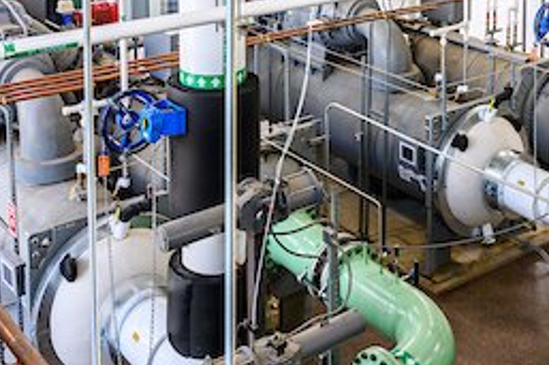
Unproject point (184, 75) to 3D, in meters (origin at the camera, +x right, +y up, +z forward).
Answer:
(-0.29, 0.35, 3.74)

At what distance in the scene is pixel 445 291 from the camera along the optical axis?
659 cm

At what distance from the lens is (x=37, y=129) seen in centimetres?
535

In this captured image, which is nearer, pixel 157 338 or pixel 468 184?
pixel 157 338

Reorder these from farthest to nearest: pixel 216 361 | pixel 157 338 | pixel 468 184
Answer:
1. pixel 468 184
2. pixel 157 338
3. pixel 216 361

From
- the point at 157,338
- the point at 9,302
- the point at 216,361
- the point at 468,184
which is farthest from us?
the point at 468,184

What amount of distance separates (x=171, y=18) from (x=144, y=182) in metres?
2.07

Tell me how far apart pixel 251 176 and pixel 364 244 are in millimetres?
1246

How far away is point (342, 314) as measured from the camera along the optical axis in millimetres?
3867

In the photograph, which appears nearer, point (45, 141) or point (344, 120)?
point (45, 141)

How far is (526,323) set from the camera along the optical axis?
6.21 m

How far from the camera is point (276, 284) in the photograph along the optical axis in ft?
18.8

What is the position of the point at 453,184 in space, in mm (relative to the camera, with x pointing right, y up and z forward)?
(1022, -12, 6516)

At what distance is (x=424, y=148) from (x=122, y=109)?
9.51 feet

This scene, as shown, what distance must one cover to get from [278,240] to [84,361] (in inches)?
38.1

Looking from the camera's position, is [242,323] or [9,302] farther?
[9,302]

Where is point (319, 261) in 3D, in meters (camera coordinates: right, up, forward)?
(0.17, -0.30, 4.42)

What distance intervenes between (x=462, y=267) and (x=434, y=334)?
2685 mm

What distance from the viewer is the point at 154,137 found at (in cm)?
365

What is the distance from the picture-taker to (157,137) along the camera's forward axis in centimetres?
364

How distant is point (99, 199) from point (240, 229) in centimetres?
191

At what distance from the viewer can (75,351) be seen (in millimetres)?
4924

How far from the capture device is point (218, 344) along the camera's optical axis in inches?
153
